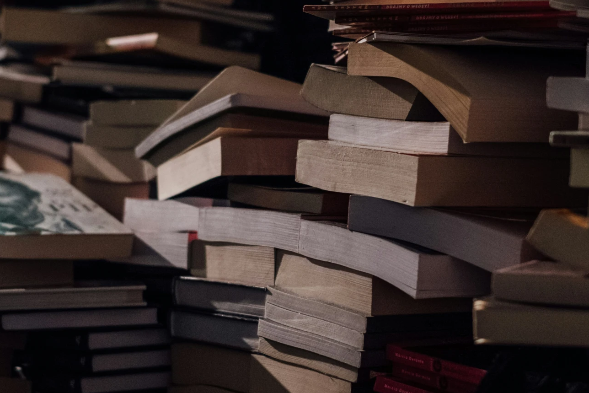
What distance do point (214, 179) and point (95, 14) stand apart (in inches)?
29.1

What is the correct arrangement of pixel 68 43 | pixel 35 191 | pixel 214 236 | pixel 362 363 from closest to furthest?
pixel 362 363 < pixel 214 236 < pixel 35 191 < pixel 68 43

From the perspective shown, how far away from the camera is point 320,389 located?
4.26 feet

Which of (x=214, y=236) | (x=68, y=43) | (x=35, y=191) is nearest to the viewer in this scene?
(x=214, y=236)

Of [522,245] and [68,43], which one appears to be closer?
[522,245]

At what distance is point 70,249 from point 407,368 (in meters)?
0.53

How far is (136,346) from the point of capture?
60.3 inches

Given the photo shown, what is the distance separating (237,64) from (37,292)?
2.34 feet

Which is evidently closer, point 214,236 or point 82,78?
point 214,236

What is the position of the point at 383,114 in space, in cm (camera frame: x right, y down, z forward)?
(10, -9, 119)

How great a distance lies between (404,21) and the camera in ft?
3.86

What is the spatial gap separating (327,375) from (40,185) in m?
0.71

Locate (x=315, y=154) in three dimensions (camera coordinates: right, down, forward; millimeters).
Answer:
(26, -51, 1298)

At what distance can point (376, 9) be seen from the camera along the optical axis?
117cm

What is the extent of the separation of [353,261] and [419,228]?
4.6 inches

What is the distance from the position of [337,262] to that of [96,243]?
0.42m

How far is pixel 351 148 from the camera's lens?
4.03ft

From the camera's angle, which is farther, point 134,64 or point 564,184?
point 134,64

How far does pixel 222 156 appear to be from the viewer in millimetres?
1411

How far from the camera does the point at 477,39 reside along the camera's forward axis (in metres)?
1.09

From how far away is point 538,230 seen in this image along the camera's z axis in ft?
3.09

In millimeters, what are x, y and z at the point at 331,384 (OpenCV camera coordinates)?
(45, 226, 1285)

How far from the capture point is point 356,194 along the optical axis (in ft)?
4.03
